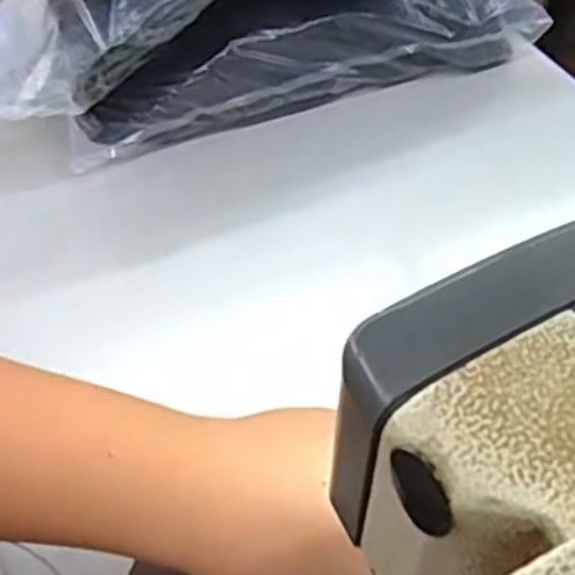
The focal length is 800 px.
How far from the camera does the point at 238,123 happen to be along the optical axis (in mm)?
503

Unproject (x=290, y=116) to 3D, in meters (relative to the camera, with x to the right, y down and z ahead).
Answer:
(0.003, -0.114, 0.519)

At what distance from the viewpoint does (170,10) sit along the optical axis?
41.9 cm

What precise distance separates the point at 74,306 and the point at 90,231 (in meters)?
0.043

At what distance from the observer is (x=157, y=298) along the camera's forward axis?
1.458 ft

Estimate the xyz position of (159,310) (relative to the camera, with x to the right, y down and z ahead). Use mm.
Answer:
(-69, 11, 448)

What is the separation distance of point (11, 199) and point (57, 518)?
0.841 ft

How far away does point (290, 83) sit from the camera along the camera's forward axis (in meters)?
0.493

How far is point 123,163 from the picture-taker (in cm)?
48.5

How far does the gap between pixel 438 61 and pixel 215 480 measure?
36.8cm

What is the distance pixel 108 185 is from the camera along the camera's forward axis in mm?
474

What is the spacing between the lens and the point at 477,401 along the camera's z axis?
0.375ft

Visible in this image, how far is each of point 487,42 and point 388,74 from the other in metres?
0.073

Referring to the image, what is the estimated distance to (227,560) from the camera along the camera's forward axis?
0.860ft

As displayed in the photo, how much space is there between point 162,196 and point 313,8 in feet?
0.485

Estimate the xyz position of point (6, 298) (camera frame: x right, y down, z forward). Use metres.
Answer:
(-0.143, 0.004, 0.428)

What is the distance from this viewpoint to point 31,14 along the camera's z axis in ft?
1.418
